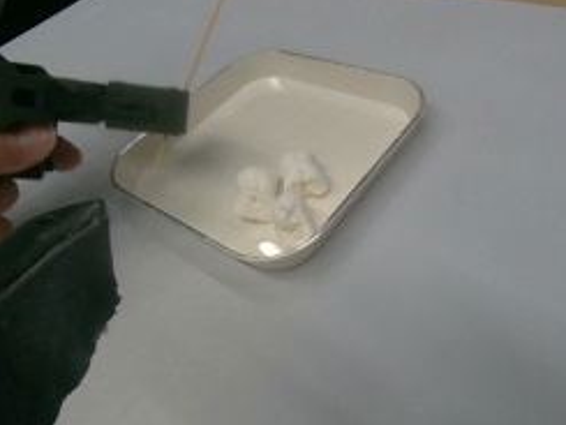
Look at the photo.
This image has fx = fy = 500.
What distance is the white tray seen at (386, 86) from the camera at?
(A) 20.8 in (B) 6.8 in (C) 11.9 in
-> C
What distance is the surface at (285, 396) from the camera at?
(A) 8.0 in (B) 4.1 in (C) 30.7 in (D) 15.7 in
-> A
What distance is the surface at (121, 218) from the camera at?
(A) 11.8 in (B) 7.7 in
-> A
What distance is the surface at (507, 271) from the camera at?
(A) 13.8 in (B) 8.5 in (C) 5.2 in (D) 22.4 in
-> B
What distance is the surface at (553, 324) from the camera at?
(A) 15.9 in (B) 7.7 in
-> B
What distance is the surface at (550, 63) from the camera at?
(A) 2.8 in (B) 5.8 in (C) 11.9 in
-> C
